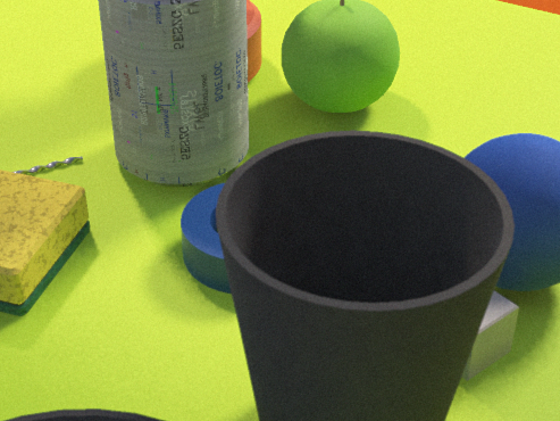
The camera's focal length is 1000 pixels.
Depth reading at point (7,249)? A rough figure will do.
411 mm, roughly.

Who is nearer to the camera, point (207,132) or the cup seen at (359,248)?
I'd say the cup seen at (359,248).

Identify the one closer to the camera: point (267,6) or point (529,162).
Point (529,162) is closest.

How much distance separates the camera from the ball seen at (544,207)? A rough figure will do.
389 mm.

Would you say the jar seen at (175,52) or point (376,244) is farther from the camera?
Farther: the jar seen at (175,52)

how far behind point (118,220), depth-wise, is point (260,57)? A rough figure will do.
Point (260,57) is 105 mm farther back.

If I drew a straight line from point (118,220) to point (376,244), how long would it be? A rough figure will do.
~154 mm

